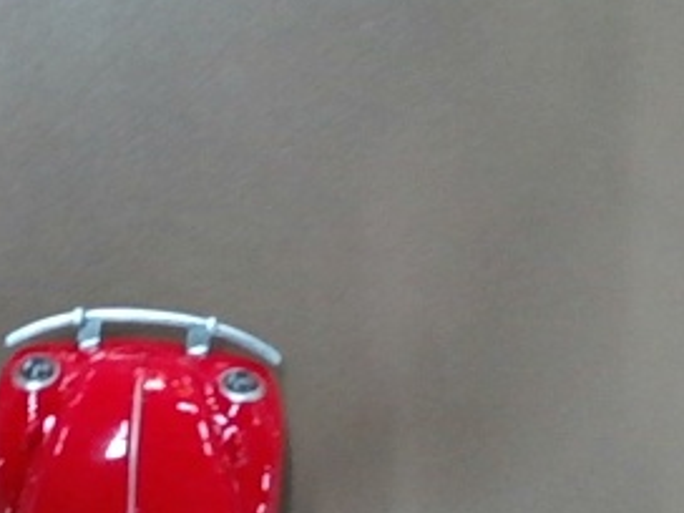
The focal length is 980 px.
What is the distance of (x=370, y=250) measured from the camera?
16.4 centimetres

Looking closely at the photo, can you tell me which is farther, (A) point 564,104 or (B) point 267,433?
(A) point 564,104

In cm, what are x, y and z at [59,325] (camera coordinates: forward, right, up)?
(15.5, -4.6, -1.1)

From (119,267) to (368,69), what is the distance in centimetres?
5.1

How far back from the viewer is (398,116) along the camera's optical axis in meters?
0.164

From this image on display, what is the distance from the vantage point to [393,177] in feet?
0.540

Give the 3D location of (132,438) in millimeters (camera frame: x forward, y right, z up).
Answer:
(135, -30, -26)

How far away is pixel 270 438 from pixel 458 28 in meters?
0.072

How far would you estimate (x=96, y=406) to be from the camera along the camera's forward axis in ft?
0.445

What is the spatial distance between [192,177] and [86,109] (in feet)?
0.066

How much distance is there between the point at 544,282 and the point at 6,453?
0.092m

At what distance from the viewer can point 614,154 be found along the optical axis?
17.1cm

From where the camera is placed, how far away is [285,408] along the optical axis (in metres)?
0.163

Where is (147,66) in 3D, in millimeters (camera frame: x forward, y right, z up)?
(157, -32, 30)

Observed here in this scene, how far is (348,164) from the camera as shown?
6.42 inches

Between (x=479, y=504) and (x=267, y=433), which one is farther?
(x=479, y=504)

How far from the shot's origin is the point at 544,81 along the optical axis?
6.61 inches

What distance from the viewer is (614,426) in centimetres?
17.3

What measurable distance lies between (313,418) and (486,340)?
0.032 metres
